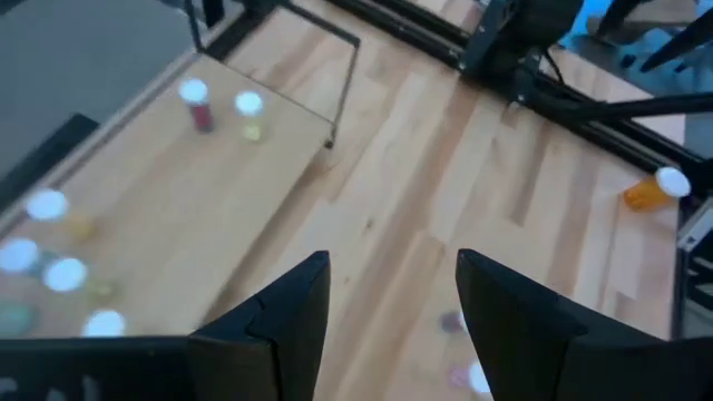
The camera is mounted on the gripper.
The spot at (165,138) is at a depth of 0.402 meters.
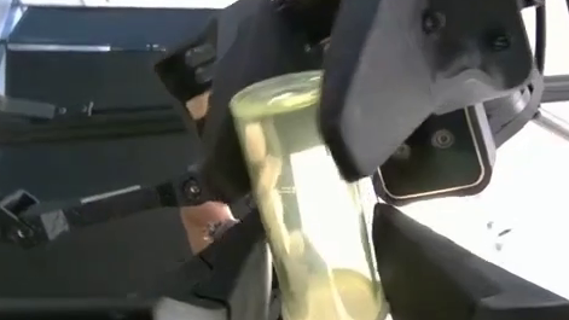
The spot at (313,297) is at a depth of 0.086 meters.
